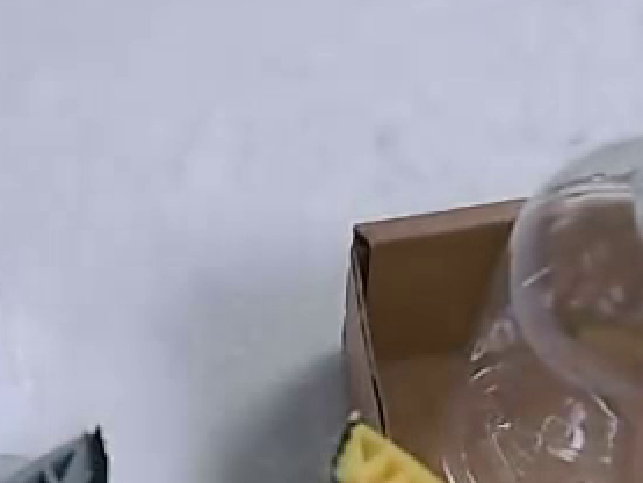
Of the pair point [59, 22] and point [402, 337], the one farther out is point [59, 22].
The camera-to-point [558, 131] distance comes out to 27.6cm.
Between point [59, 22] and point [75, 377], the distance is 10.4cm.
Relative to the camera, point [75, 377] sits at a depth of 23.4cm.
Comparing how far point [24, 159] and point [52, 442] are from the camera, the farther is point [24, 159].
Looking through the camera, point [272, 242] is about 25.5cm away.
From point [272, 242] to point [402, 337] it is 4.2cm.
